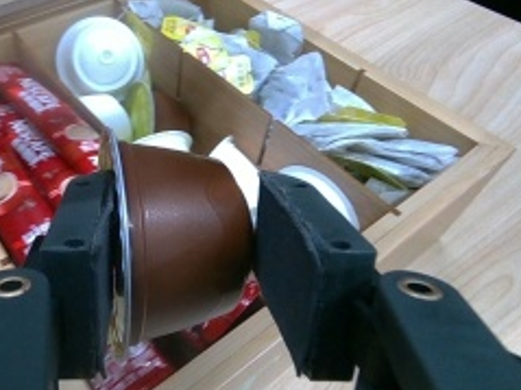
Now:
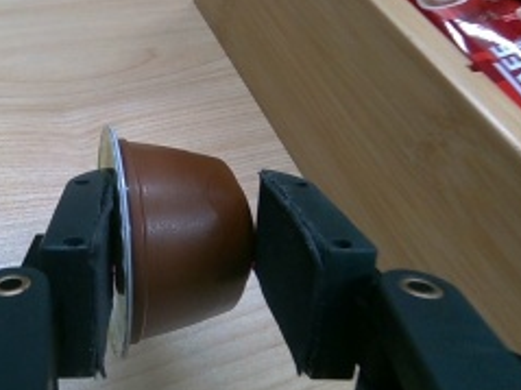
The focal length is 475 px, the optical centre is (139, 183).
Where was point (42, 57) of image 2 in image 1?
out of view
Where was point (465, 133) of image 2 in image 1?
hidden
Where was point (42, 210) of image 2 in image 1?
out of view
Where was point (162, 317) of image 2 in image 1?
on the gripper
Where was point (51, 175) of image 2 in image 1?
out of view
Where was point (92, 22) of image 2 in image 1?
out of view
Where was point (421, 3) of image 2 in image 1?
out of view
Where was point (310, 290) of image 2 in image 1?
on the gripper
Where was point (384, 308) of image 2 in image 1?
on the gripper
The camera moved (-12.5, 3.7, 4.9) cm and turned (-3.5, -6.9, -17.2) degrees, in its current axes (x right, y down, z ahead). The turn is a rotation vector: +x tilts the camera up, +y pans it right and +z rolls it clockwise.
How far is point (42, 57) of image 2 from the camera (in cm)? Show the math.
Same point in image 1: out of view, so can't triangulate
Estimated depth: about 22.4 cm
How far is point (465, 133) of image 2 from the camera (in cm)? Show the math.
Same point in image 1: hidden, so can't triangulate
Estimated depth: about 12.5 cm
